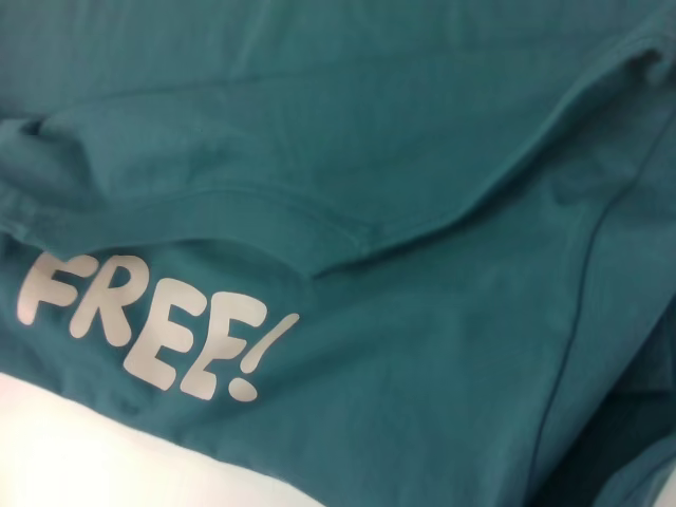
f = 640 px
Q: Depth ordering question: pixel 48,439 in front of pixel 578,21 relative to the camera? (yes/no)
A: no
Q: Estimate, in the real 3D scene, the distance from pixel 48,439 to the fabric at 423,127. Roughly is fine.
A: 28 cm
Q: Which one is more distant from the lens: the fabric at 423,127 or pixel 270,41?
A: pixel 270,41
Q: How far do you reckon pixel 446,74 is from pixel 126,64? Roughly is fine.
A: 20 cm
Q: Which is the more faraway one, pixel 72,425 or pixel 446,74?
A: pixel 72,425
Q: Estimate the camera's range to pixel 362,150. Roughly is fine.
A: 29 cm
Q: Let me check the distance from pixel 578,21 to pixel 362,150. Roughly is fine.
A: 10 cm
